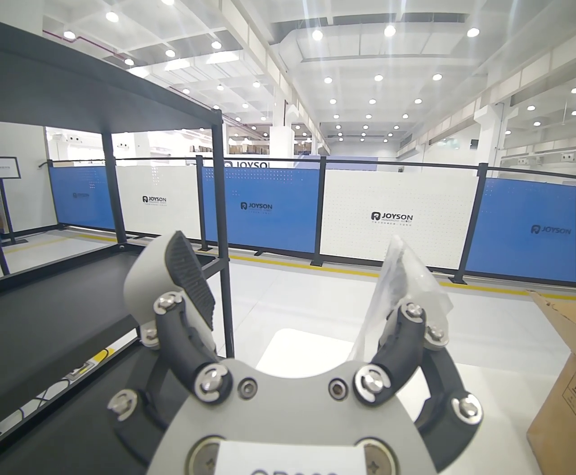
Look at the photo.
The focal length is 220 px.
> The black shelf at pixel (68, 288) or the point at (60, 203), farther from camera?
point at (60, 203)
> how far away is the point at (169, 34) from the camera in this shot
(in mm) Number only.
3019
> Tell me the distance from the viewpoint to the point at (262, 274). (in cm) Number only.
221.9
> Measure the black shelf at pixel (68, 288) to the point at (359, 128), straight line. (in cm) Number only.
626.6
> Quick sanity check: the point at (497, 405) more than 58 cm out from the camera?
no
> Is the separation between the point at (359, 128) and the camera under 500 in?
yes
